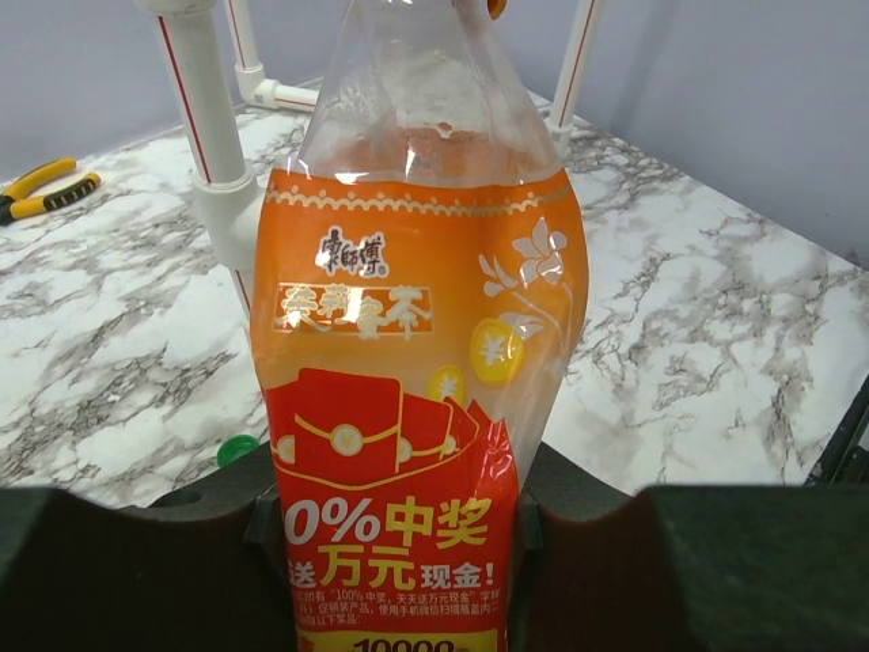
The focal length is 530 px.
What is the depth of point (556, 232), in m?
0.09
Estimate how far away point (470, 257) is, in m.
0.08
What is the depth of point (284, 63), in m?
0.69
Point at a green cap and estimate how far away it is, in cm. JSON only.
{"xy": [227, 448], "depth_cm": 36.6}
